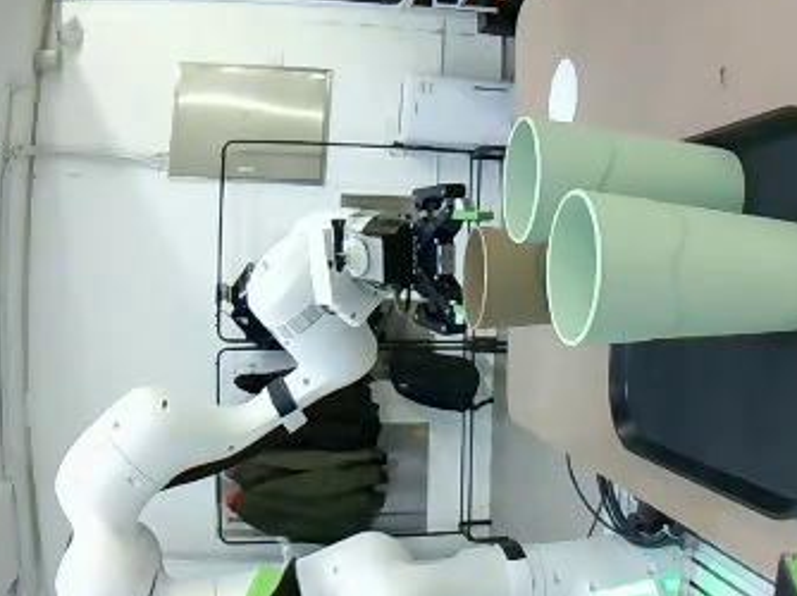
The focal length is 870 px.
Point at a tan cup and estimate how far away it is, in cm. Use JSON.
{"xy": [504, 270], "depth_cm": 66.8}
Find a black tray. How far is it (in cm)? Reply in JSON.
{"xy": [733, 413], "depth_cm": 61.5}
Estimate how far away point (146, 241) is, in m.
3.994
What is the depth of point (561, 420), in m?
0.982
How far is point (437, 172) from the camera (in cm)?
438.0
